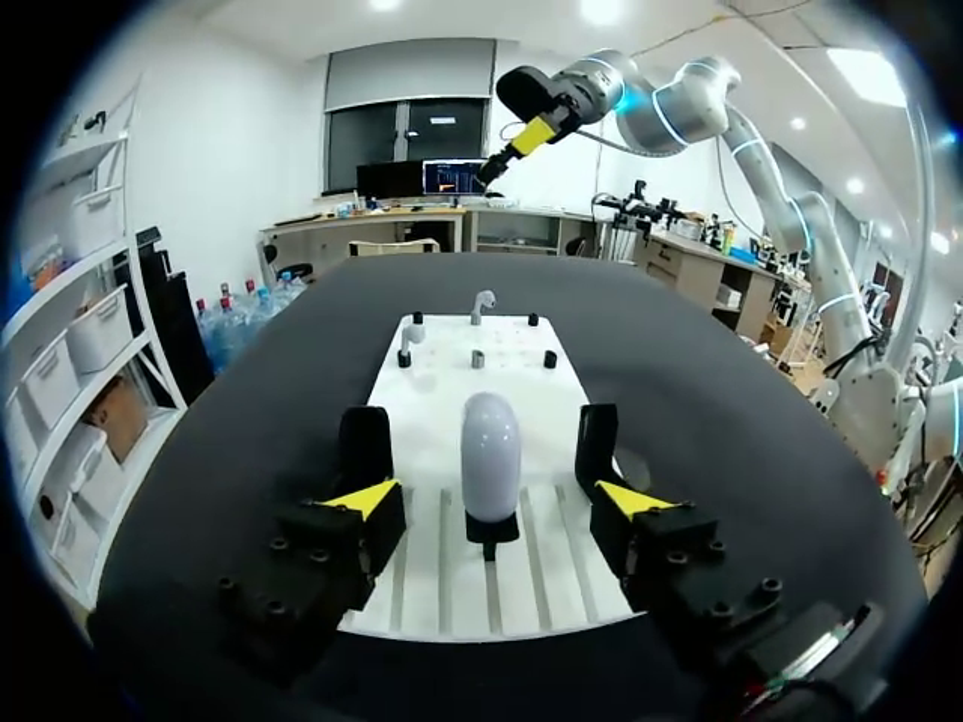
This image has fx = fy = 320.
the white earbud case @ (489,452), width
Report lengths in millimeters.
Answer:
Roughly 22 mm.
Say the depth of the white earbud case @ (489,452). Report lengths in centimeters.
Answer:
Roughly 11.6 cm.
